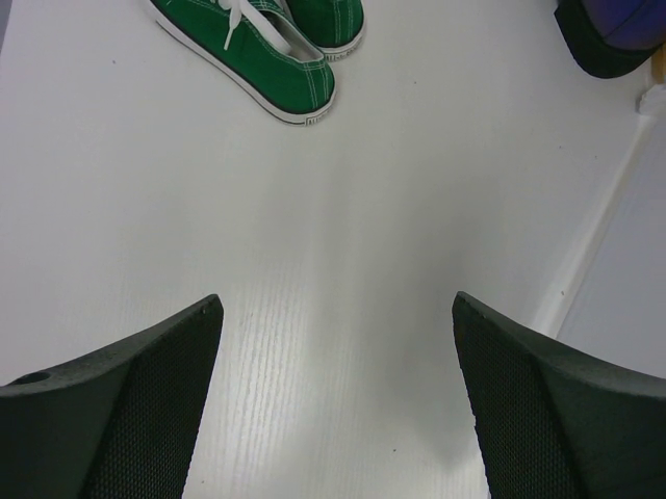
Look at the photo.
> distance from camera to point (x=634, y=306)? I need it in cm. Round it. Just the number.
36
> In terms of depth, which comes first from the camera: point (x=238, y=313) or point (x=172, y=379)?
point (x=172, y=379)
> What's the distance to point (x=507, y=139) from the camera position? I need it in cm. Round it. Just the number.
38
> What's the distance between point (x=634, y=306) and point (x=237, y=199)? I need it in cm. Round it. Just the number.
37
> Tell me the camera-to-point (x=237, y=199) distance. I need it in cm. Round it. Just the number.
36
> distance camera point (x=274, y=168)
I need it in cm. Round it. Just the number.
37
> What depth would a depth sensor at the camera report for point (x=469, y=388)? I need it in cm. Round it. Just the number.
13
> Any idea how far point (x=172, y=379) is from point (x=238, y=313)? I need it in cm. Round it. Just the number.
25
